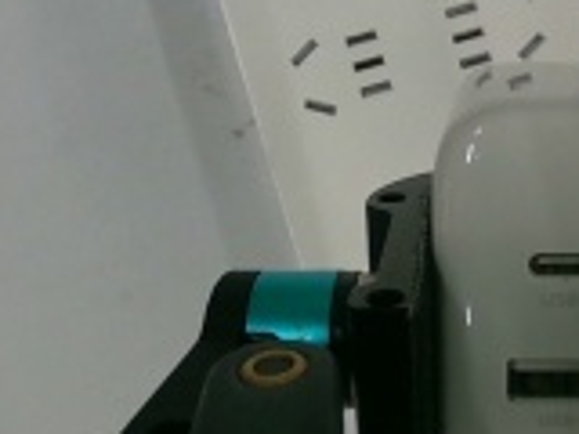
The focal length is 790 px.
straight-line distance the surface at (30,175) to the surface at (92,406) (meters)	0.068
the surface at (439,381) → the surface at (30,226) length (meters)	0.173
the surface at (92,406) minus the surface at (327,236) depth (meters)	0.046
